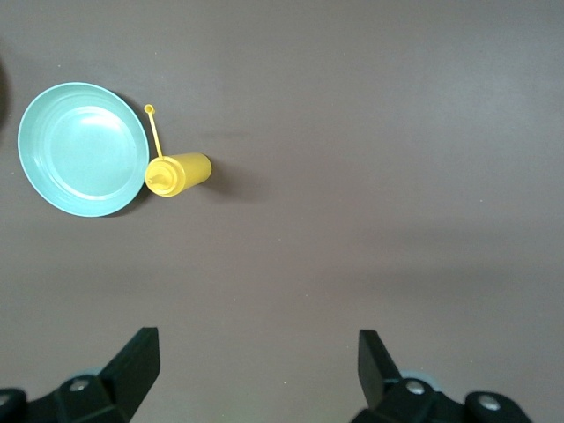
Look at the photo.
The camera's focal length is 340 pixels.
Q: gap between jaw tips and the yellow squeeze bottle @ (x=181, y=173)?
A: About 0.276 meters straight-line.
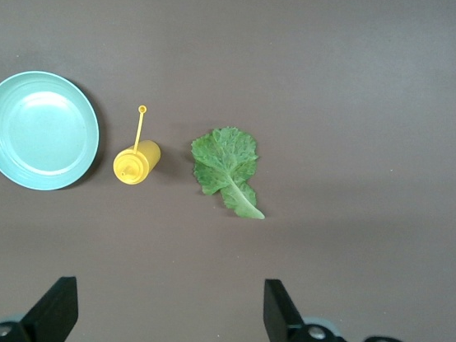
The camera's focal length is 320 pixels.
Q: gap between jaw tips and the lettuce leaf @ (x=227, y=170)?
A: About 0.387 meters straight-line.
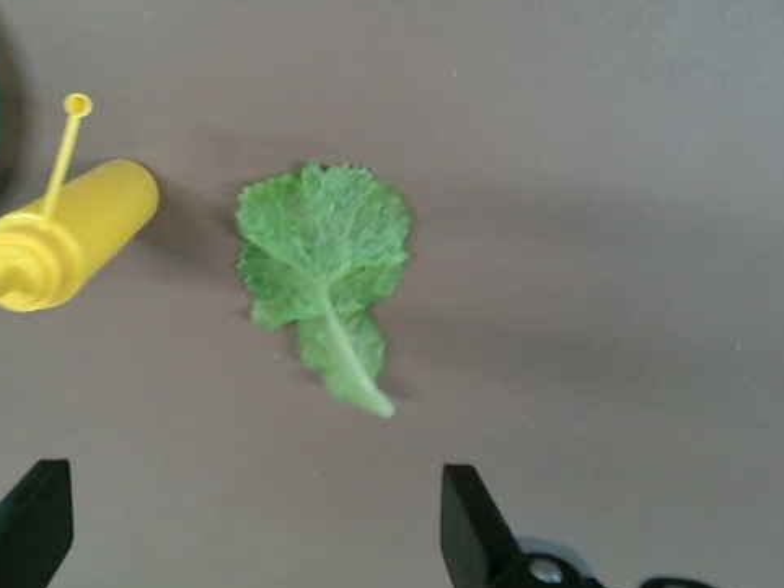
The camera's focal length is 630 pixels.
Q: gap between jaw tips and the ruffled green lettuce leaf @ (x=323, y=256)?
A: About 0.247 meters straight-line.
